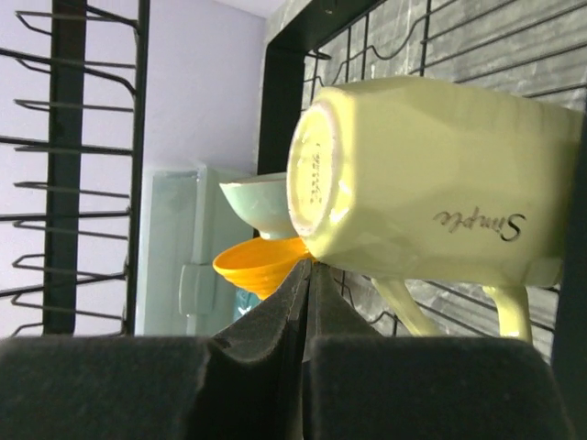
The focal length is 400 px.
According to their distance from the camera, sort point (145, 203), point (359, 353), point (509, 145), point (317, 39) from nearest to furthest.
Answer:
point (359, 353) → point (509, 145) → point (317, 39) → point (145, 203)

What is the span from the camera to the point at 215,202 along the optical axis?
27.36 inches

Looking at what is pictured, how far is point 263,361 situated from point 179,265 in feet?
2.266

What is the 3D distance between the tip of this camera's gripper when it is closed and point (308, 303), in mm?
47

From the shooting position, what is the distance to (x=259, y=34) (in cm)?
85.3

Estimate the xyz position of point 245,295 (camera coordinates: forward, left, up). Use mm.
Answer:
(686, 80, -128)

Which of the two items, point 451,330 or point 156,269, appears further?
point 156,269

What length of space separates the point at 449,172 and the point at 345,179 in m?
0.032

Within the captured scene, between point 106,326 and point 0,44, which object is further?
point 106,326

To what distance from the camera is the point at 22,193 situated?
79.2 cm

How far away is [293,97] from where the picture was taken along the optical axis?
0.493 m

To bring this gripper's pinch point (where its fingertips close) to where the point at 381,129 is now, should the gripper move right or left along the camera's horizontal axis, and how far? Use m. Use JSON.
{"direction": "right", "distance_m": 0.019}

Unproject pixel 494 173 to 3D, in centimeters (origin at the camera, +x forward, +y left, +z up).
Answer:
(12.1, -6.4, 1.5)

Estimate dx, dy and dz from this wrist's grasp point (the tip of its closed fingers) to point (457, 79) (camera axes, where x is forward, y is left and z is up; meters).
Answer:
(0.112, -0.104, 0.114)

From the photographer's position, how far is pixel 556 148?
126mm

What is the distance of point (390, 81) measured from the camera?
0.422 ft

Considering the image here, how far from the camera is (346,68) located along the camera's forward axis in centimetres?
41.2

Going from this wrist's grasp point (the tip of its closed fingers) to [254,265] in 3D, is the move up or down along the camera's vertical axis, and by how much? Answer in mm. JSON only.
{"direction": "down", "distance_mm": 27}

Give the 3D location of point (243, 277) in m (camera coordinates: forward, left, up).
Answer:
(0.387, 0.047, -0.055)

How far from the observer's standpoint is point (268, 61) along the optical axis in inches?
18.75

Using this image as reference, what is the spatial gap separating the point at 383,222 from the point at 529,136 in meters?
0.058

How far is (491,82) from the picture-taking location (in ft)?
0.751

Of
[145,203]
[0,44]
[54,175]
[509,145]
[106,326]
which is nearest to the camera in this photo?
[509,145]

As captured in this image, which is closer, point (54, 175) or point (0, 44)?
point (54, 175)

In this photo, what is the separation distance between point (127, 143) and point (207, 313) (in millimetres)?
382

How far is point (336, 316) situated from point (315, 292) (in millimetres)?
17
